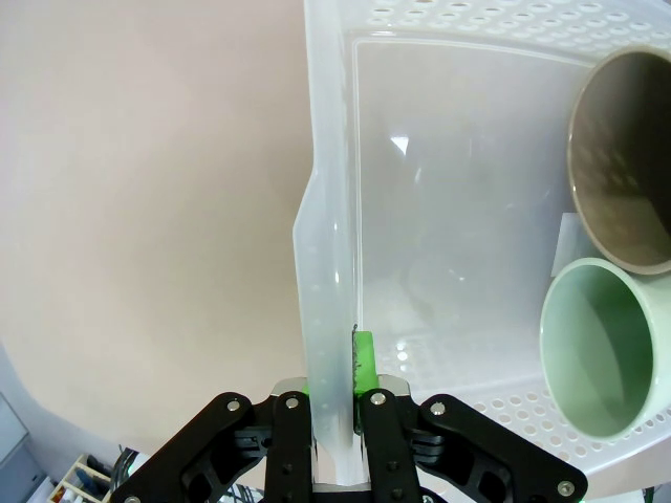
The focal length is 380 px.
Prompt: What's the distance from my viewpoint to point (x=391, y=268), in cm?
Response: That's 21.9 cm.

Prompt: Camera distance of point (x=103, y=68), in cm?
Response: Point (x=103, y=68) sits about 21.0 cm away.

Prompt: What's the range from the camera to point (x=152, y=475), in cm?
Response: Approximately 7.2 cm.

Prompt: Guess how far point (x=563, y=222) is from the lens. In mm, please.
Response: I'd estimate 193 mm.

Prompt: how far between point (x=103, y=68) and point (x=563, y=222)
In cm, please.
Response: ~31.8 cm

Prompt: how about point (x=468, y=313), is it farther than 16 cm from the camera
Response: yes

